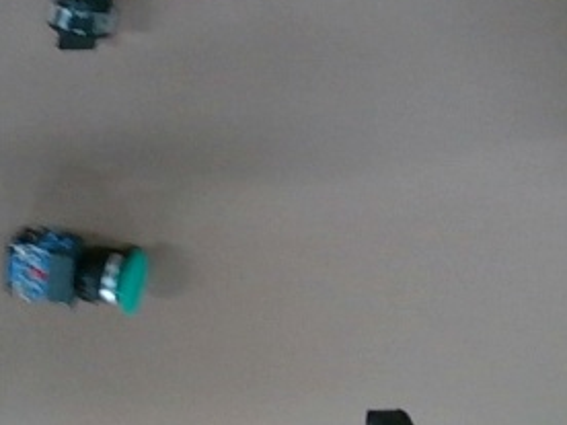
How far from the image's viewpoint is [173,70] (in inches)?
17.01

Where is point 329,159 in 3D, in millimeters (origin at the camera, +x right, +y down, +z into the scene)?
(25, -31, 452)

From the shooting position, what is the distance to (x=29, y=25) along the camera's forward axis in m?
0.422

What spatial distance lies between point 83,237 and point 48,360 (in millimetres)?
94

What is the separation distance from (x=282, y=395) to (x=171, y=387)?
0.232 feet

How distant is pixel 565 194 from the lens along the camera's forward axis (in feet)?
1.504

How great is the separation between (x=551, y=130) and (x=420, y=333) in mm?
142

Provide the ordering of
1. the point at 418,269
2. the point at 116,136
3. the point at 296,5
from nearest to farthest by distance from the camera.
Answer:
the point at 296,5 < the point at 116,136 < the point at 418,269

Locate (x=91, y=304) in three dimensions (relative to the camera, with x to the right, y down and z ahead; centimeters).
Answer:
(-12.1, 5.8, 49.4)

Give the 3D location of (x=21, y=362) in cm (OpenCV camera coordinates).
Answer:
(-17.1, 9.8, 51.3)

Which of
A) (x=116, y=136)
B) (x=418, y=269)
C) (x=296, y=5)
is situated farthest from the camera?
(x=418, y=269)

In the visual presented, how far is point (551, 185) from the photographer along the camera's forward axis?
17.96 inches

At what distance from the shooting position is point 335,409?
0.521 metres

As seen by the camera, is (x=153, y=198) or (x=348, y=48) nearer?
(x=348, y=48)

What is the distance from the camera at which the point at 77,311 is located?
1.630 ft

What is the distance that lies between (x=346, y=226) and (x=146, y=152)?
0.122 metres

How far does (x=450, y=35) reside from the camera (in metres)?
0.423

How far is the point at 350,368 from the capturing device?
50.8cm

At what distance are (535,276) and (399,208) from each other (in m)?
0.088

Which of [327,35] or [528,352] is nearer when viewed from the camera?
[327,35]

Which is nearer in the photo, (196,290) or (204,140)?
(204,140)

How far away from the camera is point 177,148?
45.1 cm

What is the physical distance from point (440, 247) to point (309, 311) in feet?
0.284
